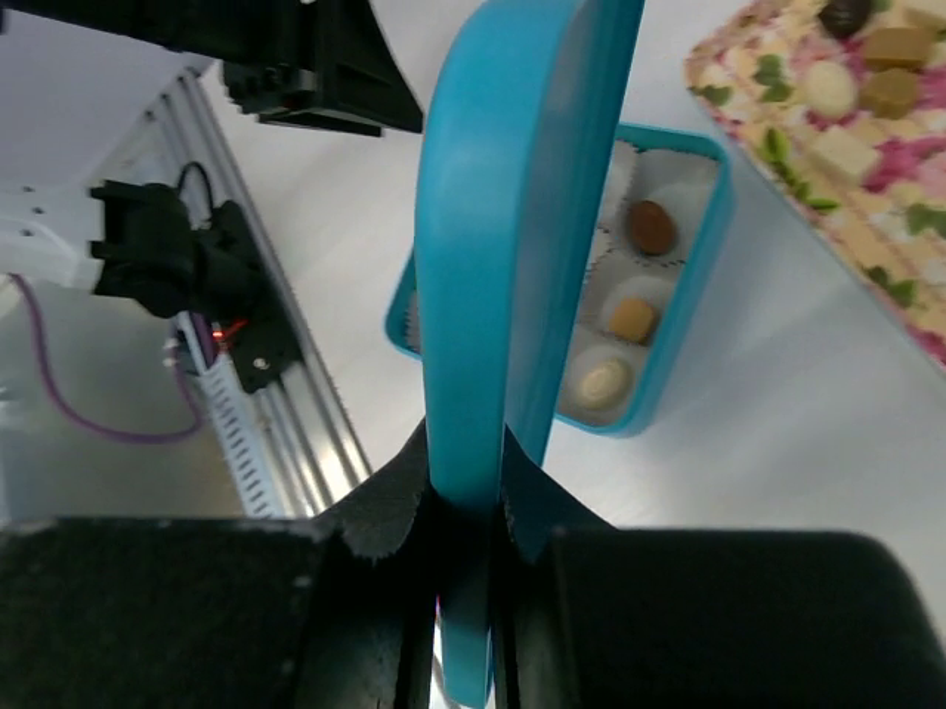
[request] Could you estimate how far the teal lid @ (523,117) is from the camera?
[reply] 6.0 cm or so.
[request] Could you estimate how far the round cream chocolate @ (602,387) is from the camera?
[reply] 36.8 cm or so.
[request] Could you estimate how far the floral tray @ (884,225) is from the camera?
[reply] 32.5 cm or so.
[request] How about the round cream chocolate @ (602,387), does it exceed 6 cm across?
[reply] No
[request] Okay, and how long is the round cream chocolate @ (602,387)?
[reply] Roughly 3.8 cm at its longest.
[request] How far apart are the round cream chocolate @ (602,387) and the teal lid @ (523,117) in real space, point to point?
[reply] About 32.1 cm.
